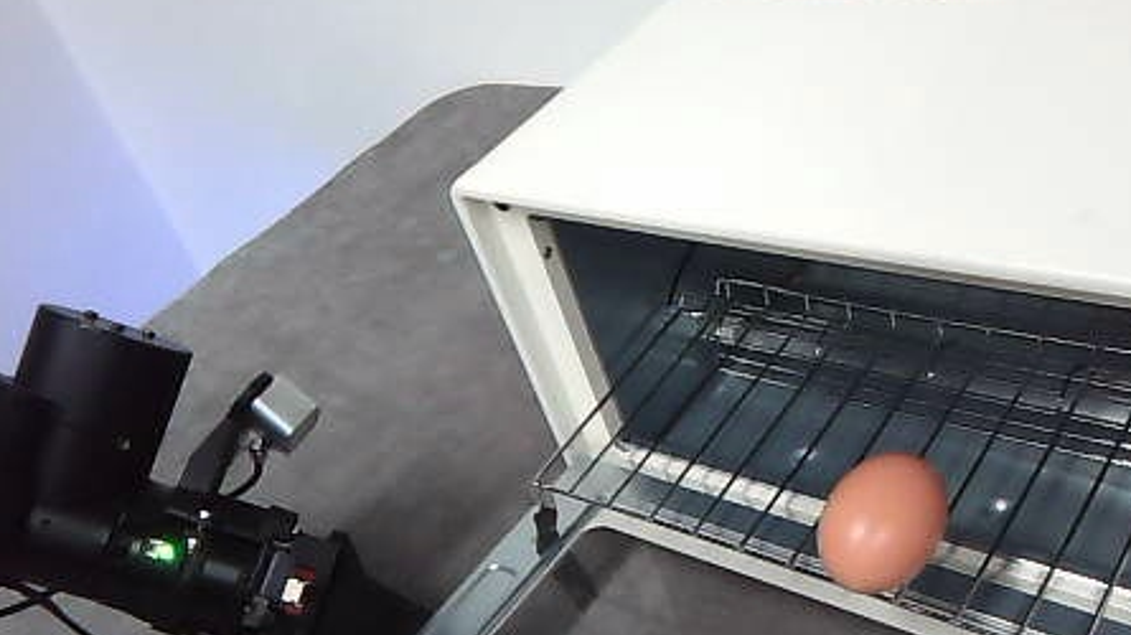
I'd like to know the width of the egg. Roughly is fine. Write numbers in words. Forty-seven millimetres
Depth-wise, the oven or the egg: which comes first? The oven
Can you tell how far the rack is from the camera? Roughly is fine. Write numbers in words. Six hundred twelve millimetres
